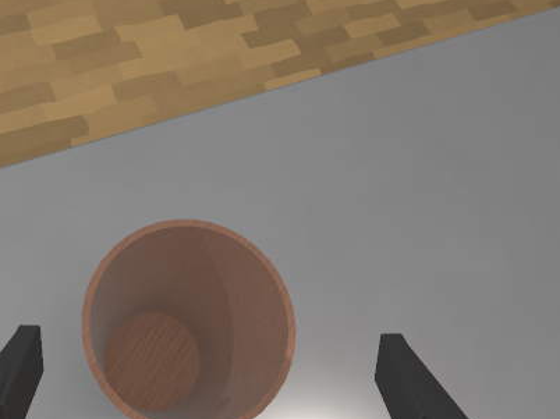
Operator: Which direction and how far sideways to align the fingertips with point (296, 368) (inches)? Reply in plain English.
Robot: The left/right gap between the gripper fingers and point (296, 368) measures 2 inches right.
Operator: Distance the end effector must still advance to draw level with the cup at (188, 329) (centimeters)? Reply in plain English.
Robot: Along the tool axis, the cup at (188, 329) sits beyond the tool tip by 12 centimeters.
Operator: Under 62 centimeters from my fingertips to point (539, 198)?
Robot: yes
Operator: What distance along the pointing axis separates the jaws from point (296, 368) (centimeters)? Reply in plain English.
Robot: Depth-wise, along the approach, point (296, 368) lies in front of the fingers by 12 centimeters.
